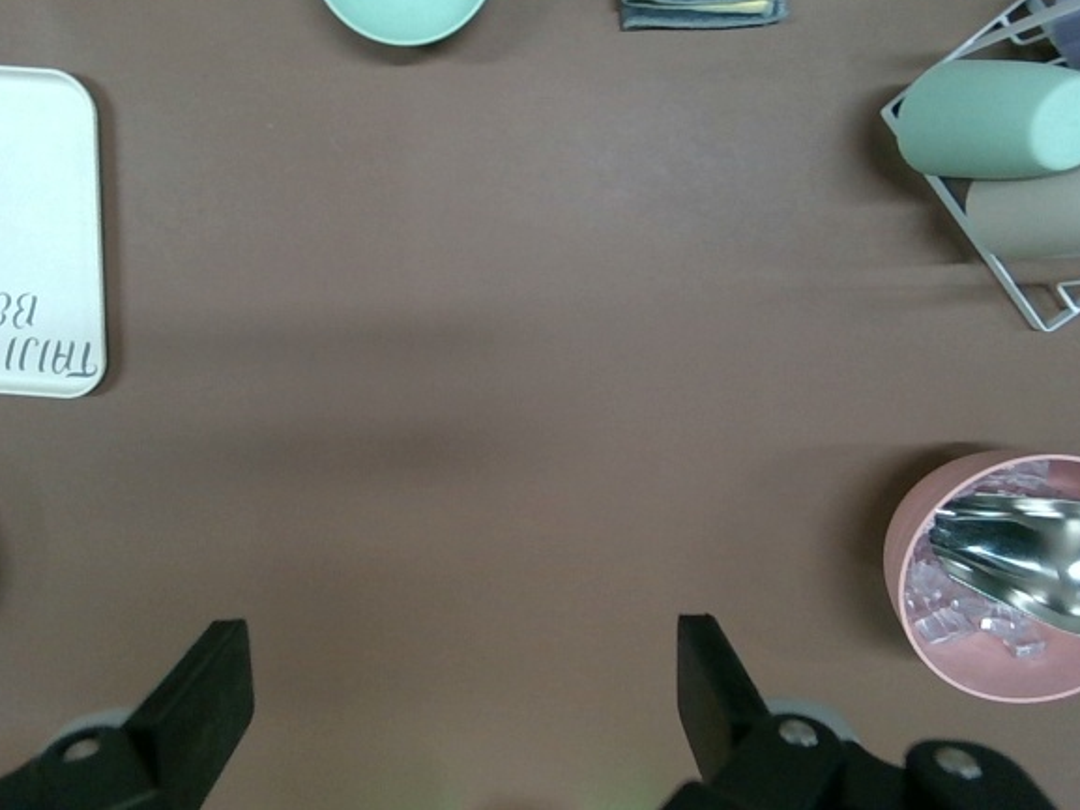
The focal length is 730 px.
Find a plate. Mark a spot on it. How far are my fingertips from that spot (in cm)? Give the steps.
Where the fingertips would meet: pixel (466, 627), depth ≈ 16.4 cm
Plate: pixel (8, 309), depth ≈ 60.7 cm
Forward = object depth - fingertip depth = 60.7 - 16.4 = 44.3 cm
Right of the fingertips ≈ -41.7 cm
Down from the fingertips ≈ -10.6 cm
Distance = √(forward² + right² + down²) = √(44.3² + (-41.7)² + (-10.6)²) = 61.8 cm
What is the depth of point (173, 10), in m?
0.561
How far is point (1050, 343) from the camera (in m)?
0.584
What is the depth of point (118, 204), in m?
0.590
